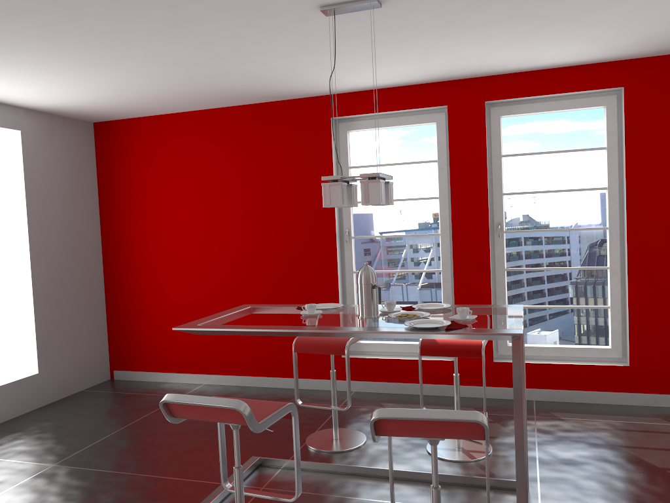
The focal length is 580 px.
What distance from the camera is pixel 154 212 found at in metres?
5.65

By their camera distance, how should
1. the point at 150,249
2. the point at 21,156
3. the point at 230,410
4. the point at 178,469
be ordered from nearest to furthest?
1. the point at 230,410
2. the point at 178,469
3. the point at 21,156
4. the point at 150,249

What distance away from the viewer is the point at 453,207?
476cm

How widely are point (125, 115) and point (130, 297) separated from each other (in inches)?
69.7

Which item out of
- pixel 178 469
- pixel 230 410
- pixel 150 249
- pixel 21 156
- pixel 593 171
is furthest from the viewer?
pixel 150 249

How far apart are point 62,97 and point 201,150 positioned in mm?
1256

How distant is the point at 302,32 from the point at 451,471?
107 inches

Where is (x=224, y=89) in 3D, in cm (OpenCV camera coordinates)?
(-89, -130, 466)

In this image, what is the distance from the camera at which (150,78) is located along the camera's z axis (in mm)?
4212

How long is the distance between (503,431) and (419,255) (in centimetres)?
162

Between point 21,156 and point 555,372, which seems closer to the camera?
point 555,372

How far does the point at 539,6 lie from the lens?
10.2ft

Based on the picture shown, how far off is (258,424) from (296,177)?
10.6ft

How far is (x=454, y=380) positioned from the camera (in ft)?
12.2

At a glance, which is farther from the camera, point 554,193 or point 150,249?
point 150,249

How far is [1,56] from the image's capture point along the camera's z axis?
3.55 metres

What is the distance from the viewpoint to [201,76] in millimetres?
4242

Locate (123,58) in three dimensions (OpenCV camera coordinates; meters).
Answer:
(-1.35, -1.23, 3.70)

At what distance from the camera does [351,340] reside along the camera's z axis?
3759mm

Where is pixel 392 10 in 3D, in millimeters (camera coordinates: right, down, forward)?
(303, -1273, 3073)

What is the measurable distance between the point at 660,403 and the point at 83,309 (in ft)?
16.6

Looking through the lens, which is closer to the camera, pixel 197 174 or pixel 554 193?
pixel 554 193

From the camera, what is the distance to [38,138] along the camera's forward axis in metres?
5.15
